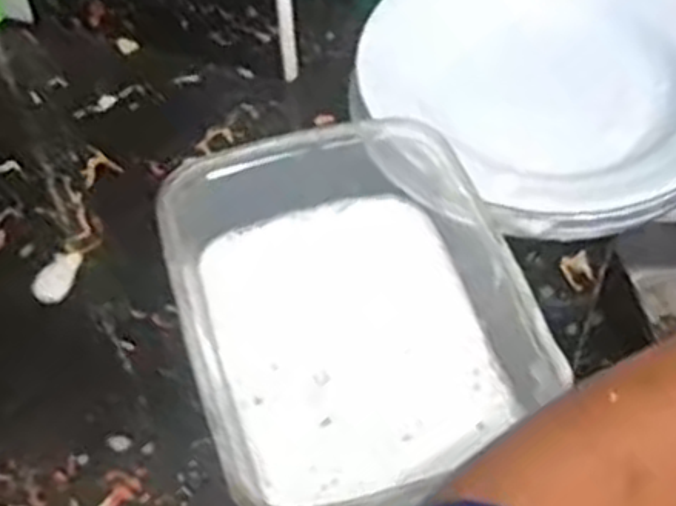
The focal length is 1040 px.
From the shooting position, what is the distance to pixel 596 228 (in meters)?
0.618

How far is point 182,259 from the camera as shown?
0.581 meters

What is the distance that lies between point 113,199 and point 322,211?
0.144m

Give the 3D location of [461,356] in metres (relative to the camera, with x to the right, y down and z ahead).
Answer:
(0.070, 0.058, 0.583)

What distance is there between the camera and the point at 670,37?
0.706 m

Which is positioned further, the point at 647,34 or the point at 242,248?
the point at 647,34

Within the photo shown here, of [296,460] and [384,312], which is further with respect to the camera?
[384,312]

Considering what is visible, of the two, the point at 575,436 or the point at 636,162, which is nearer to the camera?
the point at 575,436

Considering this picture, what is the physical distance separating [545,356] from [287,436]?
14.6 cm

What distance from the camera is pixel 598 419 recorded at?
0.393 metres

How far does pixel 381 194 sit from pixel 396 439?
0.169 metres

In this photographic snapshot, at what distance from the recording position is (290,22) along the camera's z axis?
722 millimetres

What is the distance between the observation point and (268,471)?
0.547 m

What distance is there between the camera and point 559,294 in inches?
25.23

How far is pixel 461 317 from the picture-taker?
0.598 m

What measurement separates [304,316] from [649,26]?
0.327 metres

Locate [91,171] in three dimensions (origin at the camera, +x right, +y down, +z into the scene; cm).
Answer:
(-16.4, -5.5, 71.9)

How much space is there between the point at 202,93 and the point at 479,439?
1.133 ft

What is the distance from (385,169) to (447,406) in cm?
16.6

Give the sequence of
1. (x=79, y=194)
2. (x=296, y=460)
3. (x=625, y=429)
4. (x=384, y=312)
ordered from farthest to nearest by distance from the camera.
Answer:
(x=79, y=194) → (x=384, y=312) → (x=296, y=460) → (x=625, y=429)

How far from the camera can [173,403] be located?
1.966ft

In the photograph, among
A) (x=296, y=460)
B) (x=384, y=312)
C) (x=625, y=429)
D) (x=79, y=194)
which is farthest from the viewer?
(x=79, y=194)

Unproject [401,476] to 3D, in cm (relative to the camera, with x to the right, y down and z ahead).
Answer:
(3.3, 11.7, 53.9)
